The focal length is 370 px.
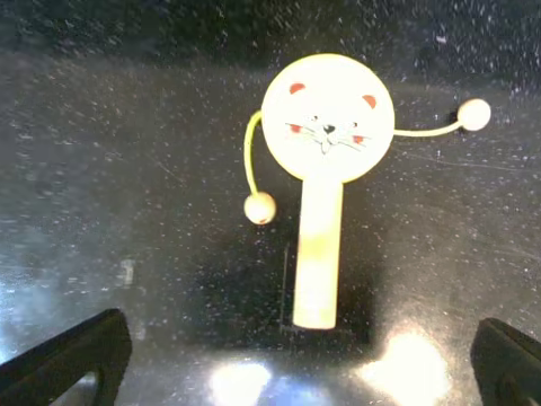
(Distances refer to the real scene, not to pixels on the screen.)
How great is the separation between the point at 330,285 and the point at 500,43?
0.124m

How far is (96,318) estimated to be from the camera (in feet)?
0.303

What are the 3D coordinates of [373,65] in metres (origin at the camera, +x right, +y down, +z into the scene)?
(0.042, -0.056, 0.149)

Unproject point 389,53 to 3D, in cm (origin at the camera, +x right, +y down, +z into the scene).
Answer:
(4.9, -6.2, 14.9)

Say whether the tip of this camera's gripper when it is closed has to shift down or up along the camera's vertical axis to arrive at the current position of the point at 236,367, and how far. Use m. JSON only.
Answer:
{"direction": "down", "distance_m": 0.032}

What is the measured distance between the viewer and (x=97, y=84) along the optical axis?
0.503 ft

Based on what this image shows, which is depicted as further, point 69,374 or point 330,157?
point 330,157

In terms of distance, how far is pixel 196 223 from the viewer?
0.484 feet

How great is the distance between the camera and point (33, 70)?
0.155 m

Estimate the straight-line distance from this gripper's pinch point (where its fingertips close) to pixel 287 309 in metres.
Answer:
0.045

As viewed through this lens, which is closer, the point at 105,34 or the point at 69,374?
the point at 69,374

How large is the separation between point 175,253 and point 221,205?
2.6 cm

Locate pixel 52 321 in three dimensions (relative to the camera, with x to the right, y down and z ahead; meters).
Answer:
(-0.083, 0.046, 0.148)

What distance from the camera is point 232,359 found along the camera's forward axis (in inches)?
5.63

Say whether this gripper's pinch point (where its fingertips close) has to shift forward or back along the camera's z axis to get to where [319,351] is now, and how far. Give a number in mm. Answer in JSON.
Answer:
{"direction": "forward", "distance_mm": 43}

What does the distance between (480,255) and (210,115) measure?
0.122 m

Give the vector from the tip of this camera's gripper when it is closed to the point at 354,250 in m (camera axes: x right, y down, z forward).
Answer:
(0.025, -0.013, 0.045)

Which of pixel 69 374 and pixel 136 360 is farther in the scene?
pixel 136 360

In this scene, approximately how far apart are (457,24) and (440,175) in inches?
2.54

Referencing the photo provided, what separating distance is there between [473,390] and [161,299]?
12.7 centimetres

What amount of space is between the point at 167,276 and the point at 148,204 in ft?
0.096

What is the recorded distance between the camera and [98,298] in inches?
5.81

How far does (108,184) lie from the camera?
15.0 centimetres

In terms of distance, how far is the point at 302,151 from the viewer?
13.8 cm

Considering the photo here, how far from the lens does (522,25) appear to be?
0.147m
